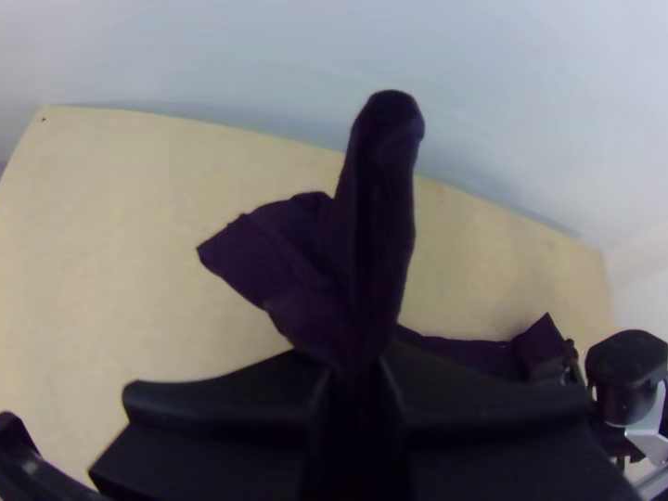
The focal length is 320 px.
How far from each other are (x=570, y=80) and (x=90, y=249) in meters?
0.594

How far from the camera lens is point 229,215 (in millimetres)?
325

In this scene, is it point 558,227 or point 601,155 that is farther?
point 558,227

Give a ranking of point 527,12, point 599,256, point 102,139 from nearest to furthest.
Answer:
point 527,12 < point 102,139 < point 599,256

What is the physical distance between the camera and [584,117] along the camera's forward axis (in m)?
0.337

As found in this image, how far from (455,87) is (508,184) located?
0.253m

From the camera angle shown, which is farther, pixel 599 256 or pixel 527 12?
pixel 599 256

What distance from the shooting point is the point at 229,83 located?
328mm

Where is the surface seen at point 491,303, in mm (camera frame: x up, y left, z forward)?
(-75, -221, 409)

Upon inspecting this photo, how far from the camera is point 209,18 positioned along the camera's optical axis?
0.244 metres

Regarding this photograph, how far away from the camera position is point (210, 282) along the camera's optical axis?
294 mm

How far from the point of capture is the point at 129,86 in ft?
0.988

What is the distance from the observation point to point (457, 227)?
1.432 feet

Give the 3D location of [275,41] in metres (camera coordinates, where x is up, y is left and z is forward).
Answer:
(0.220, 0.065, 0.282)

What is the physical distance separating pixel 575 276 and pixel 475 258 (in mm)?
315

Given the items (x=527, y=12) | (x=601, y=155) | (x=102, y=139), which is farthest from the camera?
(x=601, y=155)

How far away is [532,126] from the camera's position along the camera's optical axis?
0.379 metres

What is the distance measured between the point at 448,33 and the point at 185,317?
1.284 feet

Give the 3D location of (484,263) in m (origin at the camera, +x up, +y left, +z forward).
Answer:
(-0.018, -0.220, 0.431)

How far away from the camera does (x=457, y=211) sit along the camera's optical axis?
1.473 ft

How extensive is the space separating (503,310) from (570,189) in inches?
12.95

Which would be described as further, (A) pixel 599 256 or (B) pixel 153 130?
(A) pixel 599 256

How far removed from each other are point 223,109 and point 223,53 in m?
0.085
